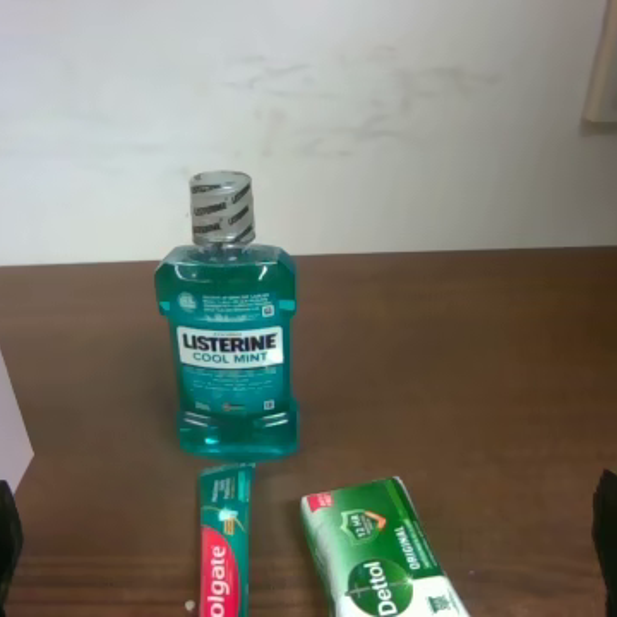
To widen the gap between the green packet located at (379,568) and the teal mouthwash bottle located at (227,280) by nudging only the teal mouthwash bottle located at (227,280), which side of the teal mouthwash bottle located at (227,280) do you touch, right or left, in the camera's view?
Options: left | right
right
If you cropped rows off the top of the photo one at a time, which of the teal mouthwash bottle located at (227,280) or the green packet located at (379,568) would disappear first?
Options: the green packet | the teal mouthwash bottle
the teal mouthwash bottle
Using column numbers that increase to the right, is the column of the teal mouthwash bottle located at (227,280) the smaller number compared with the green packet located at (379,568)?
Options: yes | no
yes
